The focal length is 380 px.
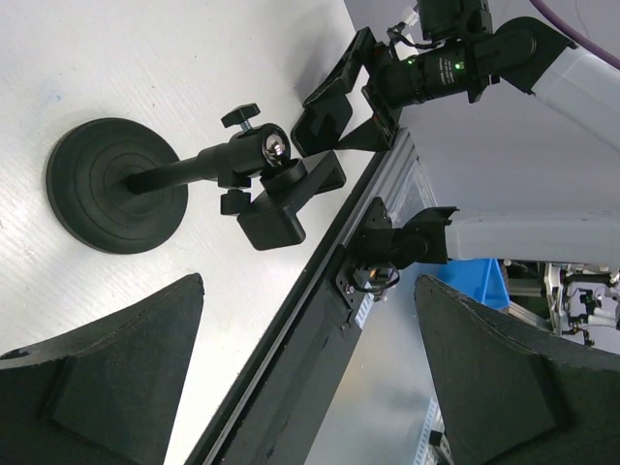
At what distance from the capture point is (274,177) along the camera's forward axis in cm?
20.9

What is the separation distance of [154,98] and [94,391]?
32.3cm

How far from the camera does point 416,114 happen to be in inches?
29.36

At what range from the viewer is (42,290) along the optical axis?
26.7 centimetres

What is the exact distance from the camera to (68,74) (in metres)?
0.285

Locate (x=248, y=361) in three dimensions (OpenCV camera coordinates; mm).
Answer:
(-71, 136, 420)

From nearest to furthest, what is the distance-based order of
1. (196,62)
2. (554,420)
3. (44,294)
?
(554,420) → (44,294) → (196,62)

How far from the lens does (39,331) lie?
26.4cm

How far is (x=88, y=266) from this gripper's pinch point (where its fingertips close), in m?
0.222

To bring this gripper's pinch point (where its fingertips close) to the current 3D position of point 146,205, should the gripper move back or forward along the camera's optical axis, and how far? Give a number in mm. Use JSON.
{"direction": "forward", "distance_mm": 162}

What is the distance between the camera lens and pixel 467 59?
1.349 feet

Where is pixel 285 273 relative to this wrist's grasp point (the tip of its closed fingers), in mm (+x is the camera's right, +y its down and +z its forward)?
(-32, 26, 320)

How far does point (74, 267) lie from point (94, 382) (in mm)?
248

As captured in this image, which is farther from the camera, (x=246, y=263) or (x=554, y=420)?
(x=246, y=263)

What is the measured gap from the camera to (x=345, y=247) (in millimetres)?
569

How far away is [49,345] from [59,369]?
0.75 inches

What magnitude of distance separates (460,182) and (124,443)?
2.721ft

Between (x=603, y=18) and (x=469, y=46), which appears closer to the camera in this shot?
(x=469, y=46)

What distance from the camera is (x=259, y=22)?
0.450 metres

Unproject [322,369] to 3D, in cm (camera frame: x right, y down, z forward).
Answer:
(1.3, 17.7, 51.3)

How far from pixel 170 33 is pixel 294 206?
26.9 cm

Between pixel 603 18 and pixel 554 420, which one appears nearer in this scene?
pixel 554 420

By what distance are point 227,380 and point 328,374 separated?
6.93 inches

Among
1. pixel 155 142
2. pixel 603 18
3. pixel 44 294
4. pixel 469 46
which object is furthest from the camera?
pixel 603 18

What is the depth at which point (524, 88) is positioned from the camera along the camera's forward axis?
390mm

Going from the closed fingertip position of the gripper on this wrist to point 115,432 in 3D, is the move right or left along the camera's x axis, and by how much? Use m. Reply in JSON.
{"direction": "left", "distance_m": 0.042}

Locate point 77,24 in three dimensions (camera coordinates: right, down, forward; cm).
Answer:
(-18.2, -16.6, 29.1)
